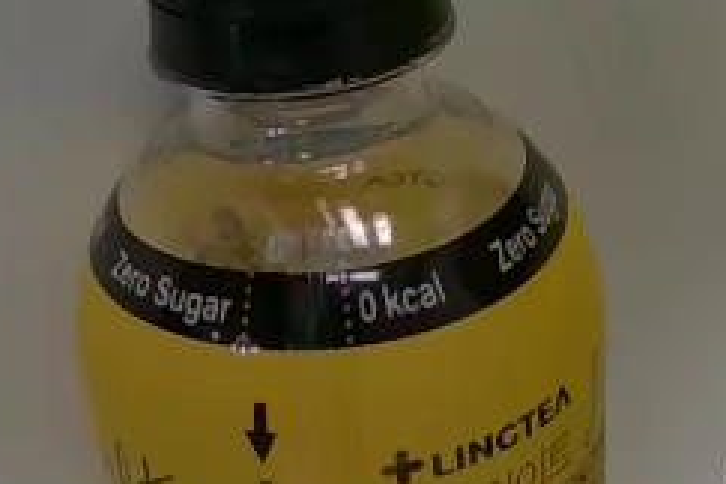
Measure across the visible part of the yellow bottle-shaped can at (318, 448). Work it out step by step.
Real size ≈ 5.8 cm
Edge pixels: (100, 448), (605, 448)
Size in pixels = 605 − 100 = 505 px
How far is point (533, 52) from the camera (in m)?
0.176
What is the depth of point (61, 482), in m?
0.183
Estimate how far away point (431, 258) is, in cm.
11.7
